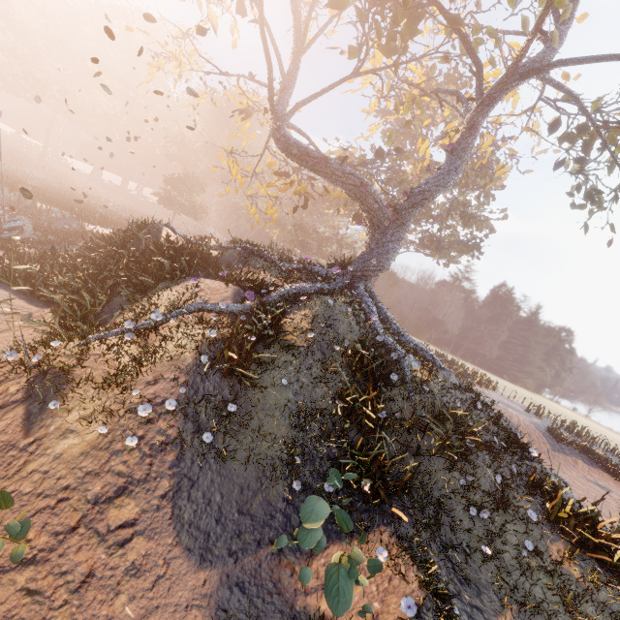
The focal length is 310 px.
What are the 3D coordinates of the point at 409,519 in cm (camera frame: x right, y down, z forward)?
(231, 489, 723)

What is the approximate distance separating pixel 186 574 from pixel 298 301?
8567 mm

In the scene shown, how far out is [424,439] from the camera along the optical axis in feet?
28.1

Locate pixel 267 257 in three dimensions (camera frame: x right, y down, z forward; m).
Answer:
(-2.03, -2.55, 14.97)

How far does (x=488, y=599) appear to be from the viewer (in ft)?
21.7

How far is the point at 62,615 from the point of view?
4344mm

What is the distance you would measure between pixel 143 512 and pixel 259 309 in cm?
694

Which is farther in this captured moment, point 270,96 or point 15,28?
point 15,28

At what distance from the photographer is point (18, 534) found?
428 centimetres

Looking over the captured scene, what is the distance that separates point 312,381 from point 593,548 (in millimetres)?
8328

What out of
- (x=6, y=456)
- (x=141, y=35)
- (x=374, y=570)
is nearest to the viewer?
(x=374, y=570)

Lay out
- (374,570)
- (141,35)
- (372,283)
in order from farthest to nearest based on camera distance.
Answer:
(141,35) > (372,283) > (374,570)

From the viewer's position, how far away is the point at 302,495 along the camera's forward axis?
727 cm

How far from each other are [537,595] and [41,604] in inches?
373

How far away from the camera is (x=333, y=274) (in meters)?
15.3

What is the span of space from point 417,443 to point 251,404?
4657mm

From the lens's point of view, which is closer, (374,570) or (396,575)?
(374,570)

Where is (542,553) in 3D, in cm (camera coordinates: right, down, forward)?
(579, 608, 774)

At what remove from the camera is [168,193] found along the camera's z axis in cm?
4231

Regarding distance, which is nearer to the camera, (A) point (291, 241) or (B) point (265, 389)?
(B) point (265, 389)

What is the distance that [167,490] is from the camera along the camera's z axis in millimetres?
6152

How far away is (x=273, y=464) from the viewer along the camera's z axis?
735cm

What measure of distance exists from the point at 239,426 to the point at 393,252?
35.3 feet
